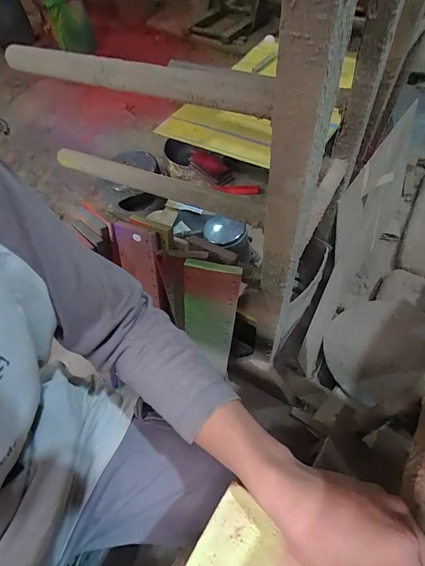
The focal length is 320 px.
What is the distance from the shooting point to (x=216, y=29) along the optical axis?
2227 mm

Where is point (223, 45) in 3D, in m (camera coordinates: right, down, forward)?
(0.072, -1.619, 2.202)

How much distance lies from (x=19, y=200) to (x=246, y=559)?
0.333 m

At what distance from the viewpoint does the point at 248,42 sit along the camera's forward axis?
231.1 centimetres

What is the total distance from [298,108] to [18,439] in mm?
394

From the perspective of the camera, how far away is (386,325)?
35.85 inches

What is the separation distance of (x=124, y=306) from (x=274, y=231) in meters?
0.203

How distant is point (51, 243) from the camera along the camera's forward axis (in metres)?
0.279

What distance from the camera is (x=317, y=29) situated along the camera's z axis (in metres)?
0.218

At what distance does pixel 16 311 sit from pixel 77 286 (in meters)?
0.054

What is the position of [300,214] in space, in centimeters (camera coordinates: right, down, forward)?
(9.7, -7.5, 35.4)

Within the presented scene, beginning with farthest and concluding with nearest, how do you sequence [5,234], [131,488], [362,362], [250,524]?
[362,362], [131,488], [250,524], [5,234]

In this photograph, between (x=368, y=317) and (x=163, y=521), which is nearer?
(x=163, y=521)

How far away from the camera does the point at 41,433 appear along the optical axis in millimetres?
383

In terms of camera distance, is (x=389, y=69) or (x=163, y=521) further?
(x=389, y=69)

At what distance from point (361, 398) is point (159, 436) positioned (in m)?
0.593

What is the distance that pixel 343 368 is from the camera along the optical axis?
88.6 centimetres

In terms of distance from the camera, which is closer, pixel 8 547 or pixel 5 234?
pixel 5 234

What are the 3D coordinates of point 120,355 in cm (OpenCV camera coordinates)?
(-9.7, 7.7, 34.0)

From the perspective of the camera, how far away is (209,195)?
0.442 metres

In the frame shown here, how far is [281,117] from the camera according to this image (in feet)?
0.932

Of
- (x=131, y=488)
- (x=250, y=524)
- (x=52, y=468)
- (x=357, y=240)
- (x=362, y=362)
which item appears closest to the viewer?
(x=250, y=524)

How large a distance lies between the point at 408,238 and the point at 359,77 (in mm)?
812
